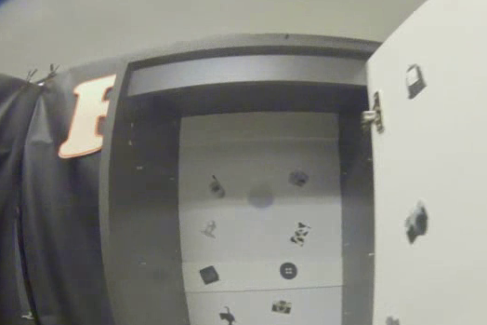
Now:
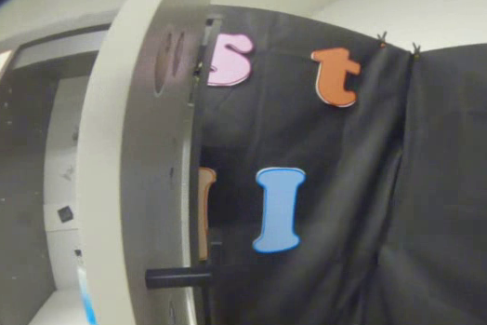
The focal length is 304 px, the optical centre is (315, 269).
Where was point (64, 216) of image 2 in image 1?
[208, 277]
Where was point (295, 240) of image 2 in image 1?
hidden
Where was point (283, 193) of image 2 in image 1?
hidden
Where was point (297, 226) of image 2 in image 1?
hidden
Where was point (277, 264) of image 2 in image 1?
hidden
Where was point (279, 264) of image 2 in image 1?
hidden
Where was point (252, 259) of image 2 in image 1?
hidden
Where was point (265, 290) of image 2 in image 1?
out of view
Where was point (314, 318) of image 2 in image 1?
out of view
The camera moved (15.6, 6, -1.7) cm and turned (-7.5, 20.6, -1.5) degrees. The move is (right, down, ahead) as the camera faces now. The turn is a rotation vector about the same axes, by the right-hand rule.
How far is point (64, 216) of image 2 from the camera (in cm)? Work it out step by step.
In image 1: (208, 277)
Lens distortion: too large to triangulate
Depth ~ 52.3 cm
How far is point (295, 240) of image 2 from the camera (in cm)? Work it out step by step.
In image 1: hidden, so can't triangulate
Depth ~ 99.9 cm
